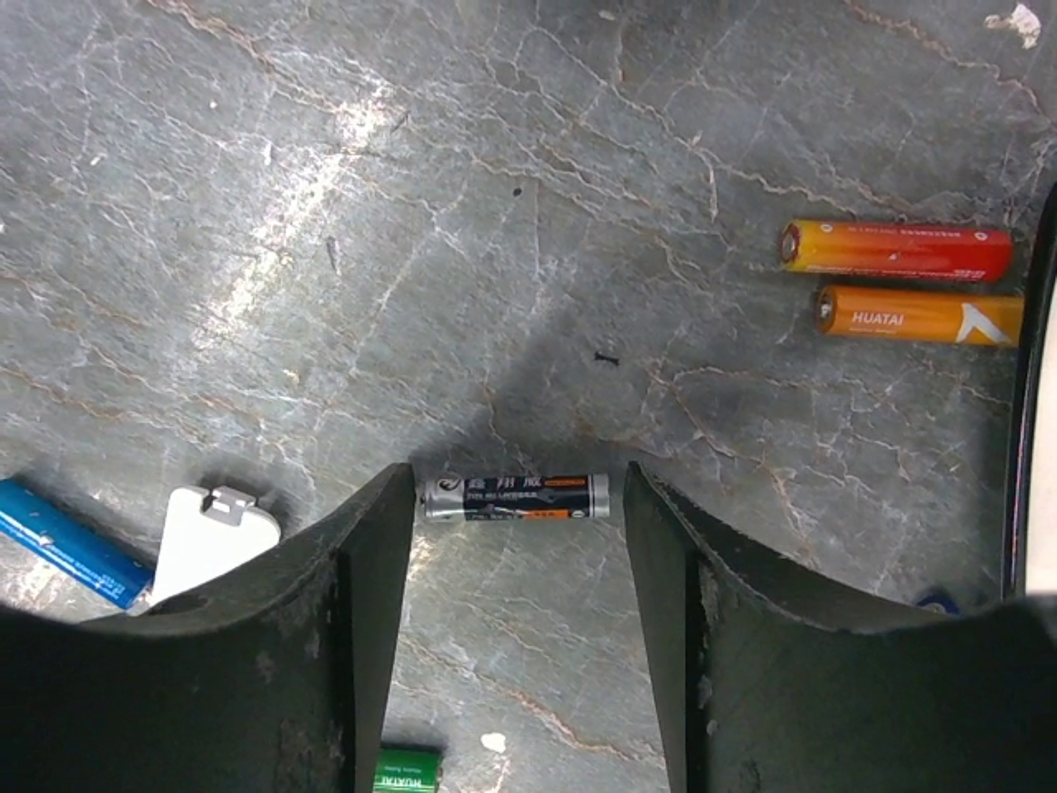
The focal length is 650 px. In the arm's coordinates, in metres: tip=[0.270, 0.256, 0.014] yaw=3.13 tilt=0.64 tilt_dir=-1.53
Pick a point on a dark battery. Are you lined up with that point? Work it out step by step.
Dark battery: pixel (582, 494)
Spot straight below the gripper: (515, 476)
Gap right in the picture ≈ 0.015 m
Gap up in the picture ≈ -0.003 m
Picture right, in the arm's axes = (cos(yaw), sin(yaw)) = (cos(3.13), sin(3.13)) = (-1.000, 0.012)
Picture up, in the arm's axes = (-sin(yaw), cos(yaw)) = (-0.012, -1.000)
Move = gap right × picture right + gap up × picture up = 0.015 × (-1.000, 0.012) + (-0.003) × (-0.012, -1.000) = (-0.015, 0.003) m
Target = tip + move = (0.270, 0.256) + (-0.015, 0.003) = (0.255, 0.259) m
Length of the move = √((-0.015)² + 0.003²) = 0.015 m
Lined up (within 0.02 m)? 0.015 < 0.02, so yes
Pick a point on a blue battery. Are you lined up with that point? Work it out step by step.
Blue battery: pixel (56, 537)
Spot straight below the gripper: (515, 476)
Gap right in the picture ≈ -0.110 m
Gap up in the picture ≈ -0.015 m
Picture right, in the arm's axes = (cos(yaw), sin(yaw)) = (cos(3.13), sin(3.13)) = (-1.000, 0.012)
Picture up, in the arm's axes = (-sin(yaw), cos(yaw)) = (-0.012, -1.000)
Move = gap right × picture right + gap up × picture up = -0.110 × (-1.000, 0.012) + (-0.015) × (-0.012, -1.000) = (0.110, 0.014) m
Target = tip + move = (0.270, 0.256) + (0.110, 0.014) = (0.380, 0.270) m
Length of the move = √(0.110² + 0.014²) = 0.111 m
Lined up (within 0.02 m)? 0.111 ≥ 0.02, so no
